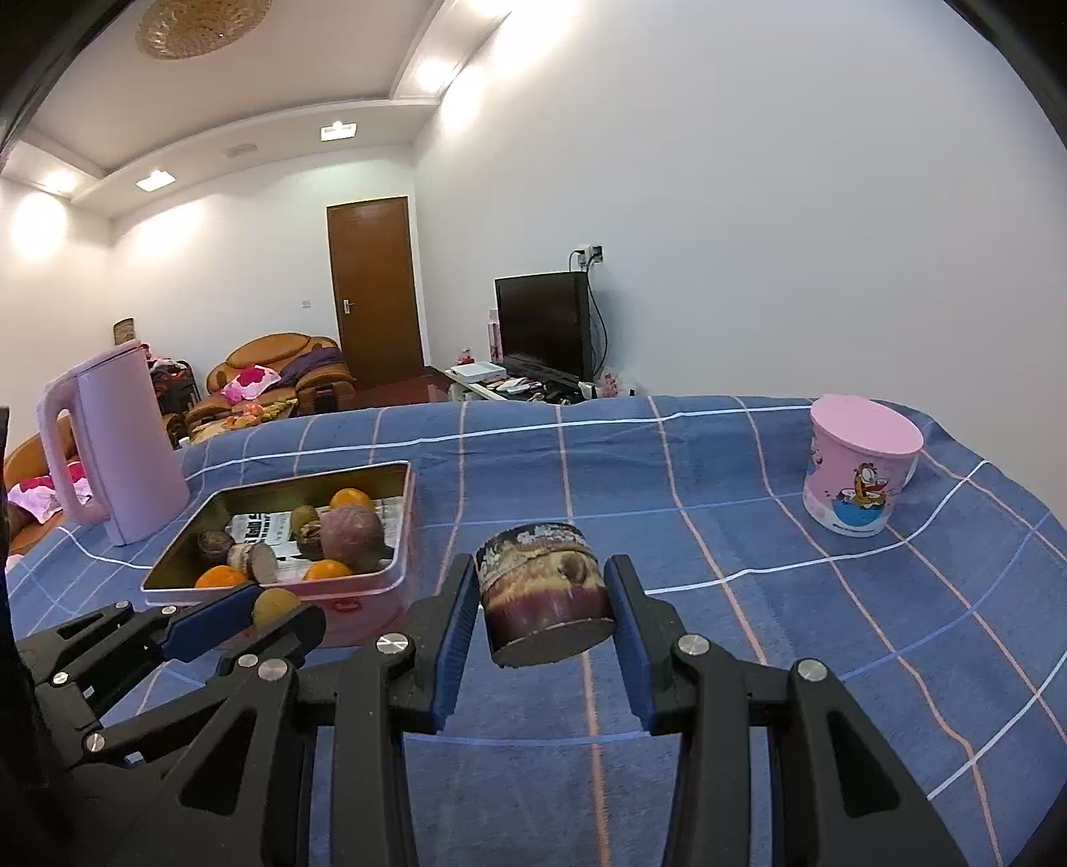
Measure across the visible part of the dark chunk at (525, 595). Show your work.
Real size ≈ 3.2 cm
Opposite edges: (482, 604), (604, 580)
Size in pixels = √((604 − 482)² + (604 − 580)²) = 124 px
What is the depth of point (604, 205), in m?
1.405
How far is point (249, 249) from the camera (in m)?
2.934
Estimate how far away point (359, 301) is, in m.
3.751
